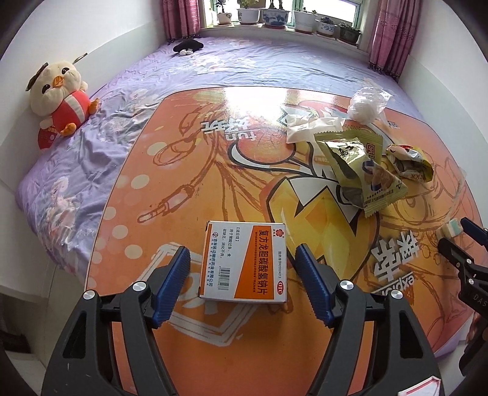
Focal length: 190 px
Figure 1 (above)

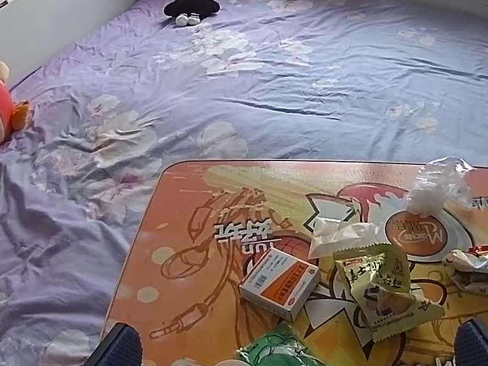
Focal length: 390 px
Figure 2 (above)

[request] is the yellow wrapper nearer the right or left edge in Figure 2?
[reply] right
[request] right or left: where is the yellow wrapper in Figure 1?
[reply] right
